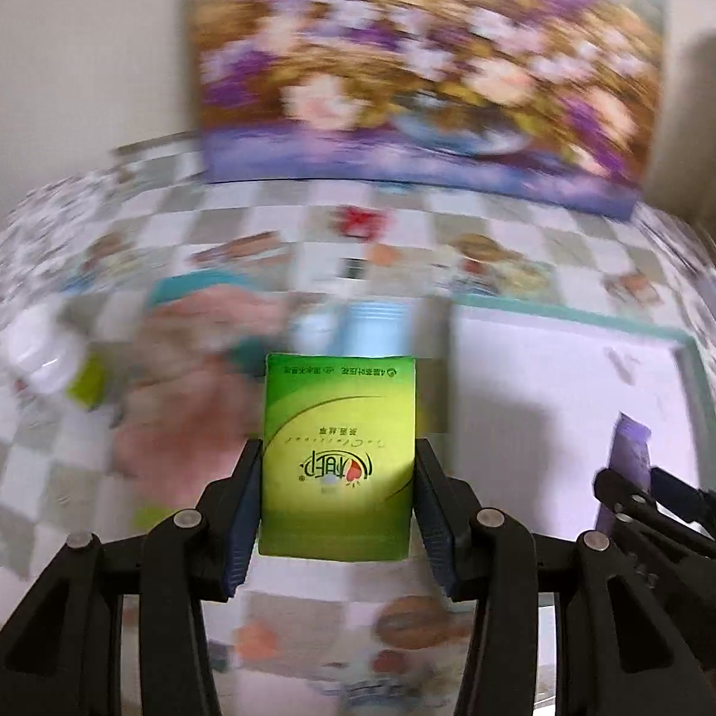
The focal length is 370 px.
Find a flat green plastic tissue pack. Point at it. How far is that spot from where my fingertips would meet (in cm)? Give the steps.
Where the fingertips would meet: pixel (333, 450), depth ≈ 13.1 cm
Flat green plastic tissue pack: pixel (337, 453), depth ≈ 10.5 cm
Forward = object depth - fingertip depth = 10.5 - 13.1 = -2.6 cm
Right of the fingertips ≈ 0.1 cm
Down from the fingertips ≈ -0.6 cm
Total distance = √(forward² + right² + down²) = √((-2.6)² + 0.1² + (-0.6)²) = 2.7 cm
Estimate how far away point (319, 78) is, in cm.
32.6
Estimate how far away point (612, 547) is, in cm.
5.9
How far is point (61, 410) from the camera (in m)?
0.274
